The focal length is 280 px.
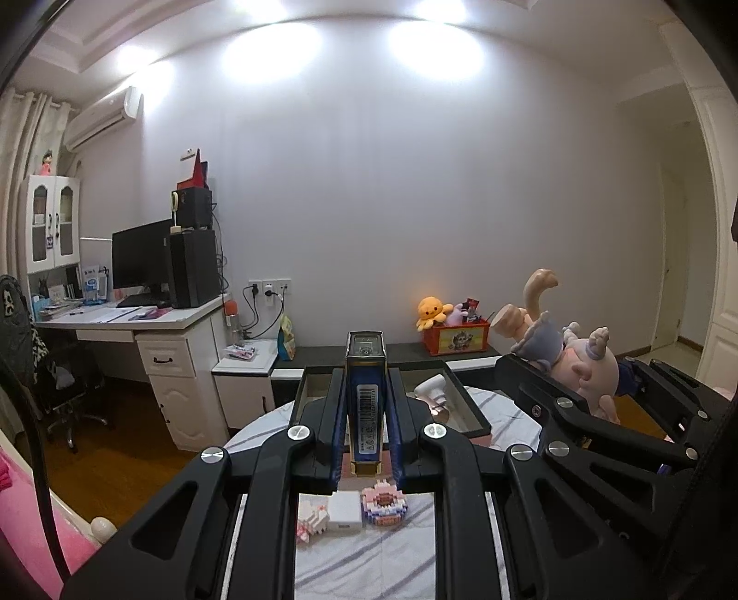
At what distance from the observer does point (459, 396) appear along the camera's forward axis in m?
0.437

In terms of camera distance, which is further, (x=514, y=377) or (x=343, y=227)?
(x=343, y=227)

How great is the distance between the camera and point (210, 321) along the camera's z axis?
3.987 feet

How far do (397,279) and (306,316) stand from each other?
0.525m

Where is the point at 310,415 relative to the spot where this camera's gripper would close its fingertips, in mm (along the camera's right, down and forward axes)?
(-17, 2, -41)

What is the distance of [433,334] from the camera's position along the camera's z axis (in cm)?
139.6

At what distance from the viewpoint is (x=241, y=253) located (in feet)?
4.679

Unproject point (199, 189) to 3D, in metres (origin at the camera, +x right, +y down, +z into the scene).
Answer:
(-0.784, -0.552, 1.121)

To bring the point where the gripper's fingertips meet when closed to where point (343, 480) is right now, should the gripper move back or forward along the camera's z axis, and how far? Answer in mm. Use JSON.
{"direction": "forward", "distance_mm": 186}

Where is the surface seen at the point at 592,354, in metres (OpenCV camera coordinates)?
(0.097, 0.021, 0.089)

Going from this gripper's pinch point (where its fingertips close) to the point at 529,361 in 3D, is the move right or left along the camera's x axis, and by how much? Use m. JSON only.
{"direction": "right", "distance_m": 0.073}

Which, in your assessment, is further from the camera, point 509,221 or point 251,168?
point 509,221

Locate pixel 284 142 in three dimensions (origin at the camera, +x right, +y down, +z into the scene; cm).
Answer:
(-42.0, -86.8, 131.1)

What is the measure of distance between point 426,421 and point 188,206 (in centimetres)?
140.4

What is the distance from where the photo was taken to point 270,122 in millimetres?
1279

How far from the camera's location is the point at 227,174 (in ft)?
4.356

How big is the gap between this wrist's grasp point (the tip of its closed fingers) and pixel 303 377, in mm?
393

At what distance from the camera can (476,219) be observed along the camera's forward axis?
145.2 cm

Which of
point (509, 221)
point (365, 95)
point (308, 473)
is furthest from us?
point (509, 221)

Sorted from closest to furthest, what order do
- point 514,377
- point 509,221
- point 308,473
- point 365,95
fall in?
point 308,473, point 514,377, point 365,95, point 509,221

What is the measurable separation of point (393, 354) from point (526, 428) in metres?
1.066

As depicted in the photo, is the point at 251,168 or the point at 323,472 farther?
the point at 251,168

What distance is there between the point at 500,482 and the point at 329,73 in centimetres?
181.3

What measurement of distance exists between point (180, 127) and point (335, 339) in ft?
5.419

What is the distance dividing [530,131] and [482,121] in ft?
1.213

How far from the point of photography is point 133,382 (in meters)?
1.620

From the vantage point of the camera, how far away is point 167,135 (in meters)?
1.234
